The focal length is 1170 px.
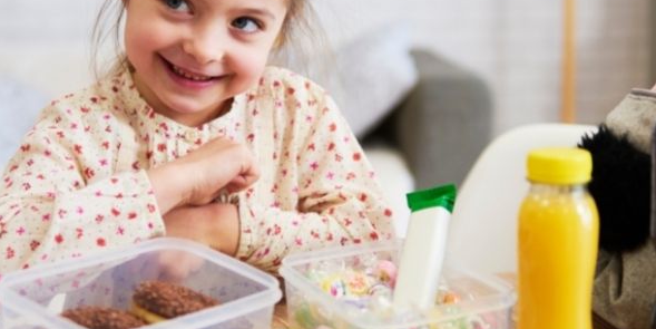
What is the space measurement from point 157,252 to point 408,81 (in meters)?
2.31

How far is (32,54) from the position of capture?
12.0 ft

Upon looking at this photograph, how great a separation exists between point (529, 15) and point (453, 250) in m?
2.85

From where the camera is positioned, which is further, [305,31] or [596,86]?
[596,86]

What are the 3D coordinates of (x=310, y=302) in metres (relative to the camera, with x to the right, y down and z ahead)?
(-0.02, 0.12, 1.04)

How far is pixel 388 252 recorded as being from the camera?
1.13 metres

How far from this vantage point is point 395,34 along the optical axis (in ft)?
11.3

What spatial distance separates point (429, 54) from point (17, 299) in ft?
9.85

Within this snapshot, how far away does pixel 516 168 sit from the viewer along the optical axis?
160cm

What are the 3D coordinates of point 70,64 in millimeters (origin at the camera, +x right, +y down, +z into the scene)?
(-793, -309, 3641)

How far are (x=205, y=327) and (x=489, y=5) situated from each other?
11.4ft

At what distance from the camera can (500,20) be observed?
14.0 ft

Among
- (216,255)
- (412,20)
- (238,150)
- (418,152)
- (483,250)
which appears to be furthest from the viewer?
(412,20)

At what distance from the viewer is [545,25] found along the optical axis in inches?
169

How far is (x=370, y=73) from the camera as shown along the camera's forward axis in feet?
10.9

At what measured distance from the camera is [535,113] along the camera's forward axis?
4.35 metres

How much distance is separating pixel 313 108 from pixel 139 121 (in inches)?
8.7

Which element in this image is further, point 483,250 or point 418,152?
point 418,152

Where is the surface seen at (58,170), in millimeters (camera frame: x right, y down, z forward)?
(-289, 6, 1267)

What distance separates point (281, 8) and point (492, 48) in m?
3.06

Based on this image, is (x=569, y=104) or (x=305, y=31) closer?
(x=305, y=31)

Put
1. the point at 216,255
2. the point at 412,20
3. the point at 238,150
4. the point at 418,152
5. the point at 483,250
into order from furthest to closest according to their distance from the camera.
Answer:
1. the point at 412,20
2. the point at 418,152
3. the point at 483,250
4. the point at 238,150
5. the point at 216,255

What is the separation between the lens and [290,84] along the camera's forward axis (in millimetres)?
1447
